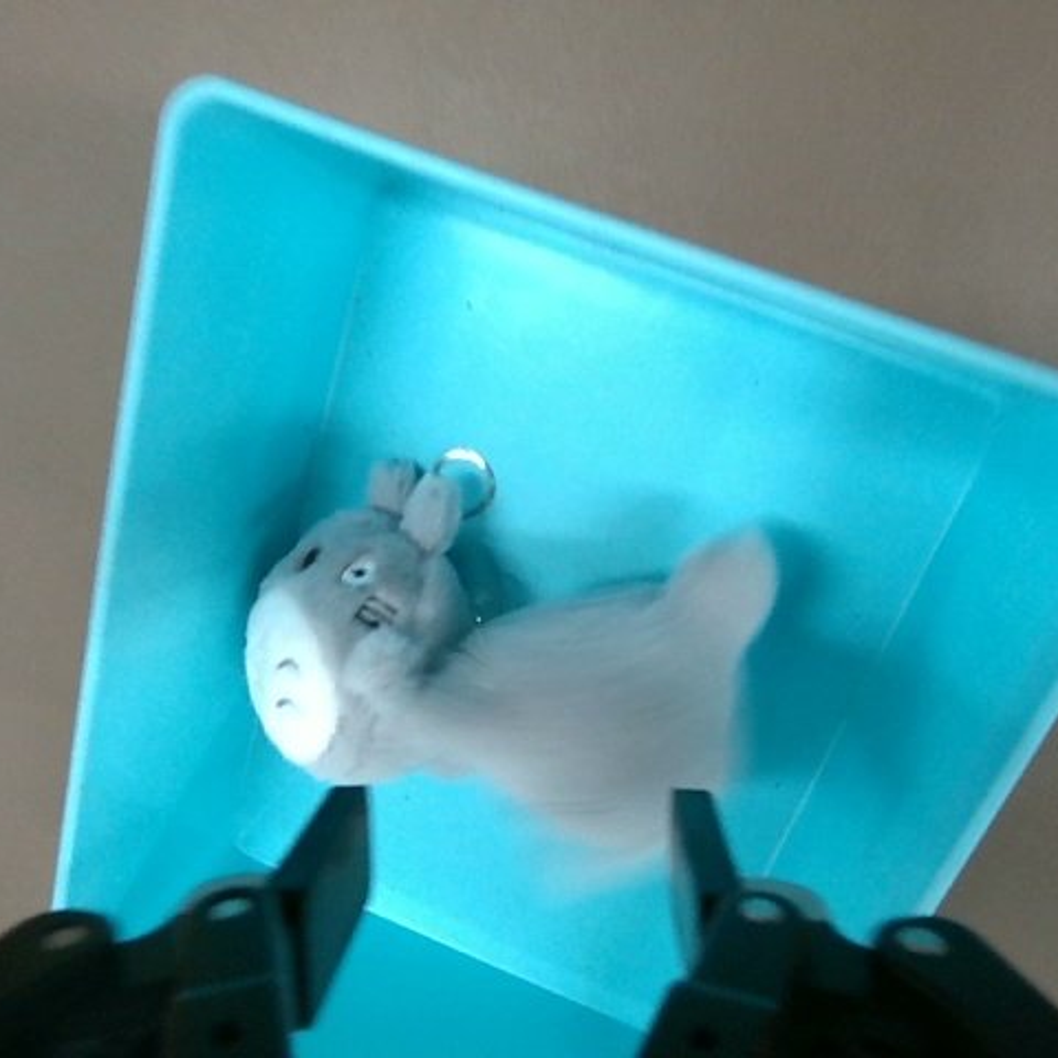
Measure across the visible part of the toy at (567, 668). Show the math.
True size: about 16.8 cm
Endpoints: (259, 588), (736, 713)
Size in the image = sqrt((736 - 259)^2 + (713 - 588)^2) = 493 px
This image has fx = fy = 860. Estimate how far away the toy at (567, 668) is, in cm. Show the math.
Depth = focal length * true size / size in the image = 860 * 16.8 / 493 = 29.3 cm
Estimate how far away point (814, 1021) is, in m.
0.103
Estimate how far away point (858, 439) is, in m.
0.283
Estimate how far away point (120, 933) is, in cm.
32.3
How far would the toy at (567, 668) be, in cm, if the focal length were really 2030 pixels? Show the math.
Depth = focal length * true size / size in the image = 2030 * 16.8 / 493 = 69.2 cm
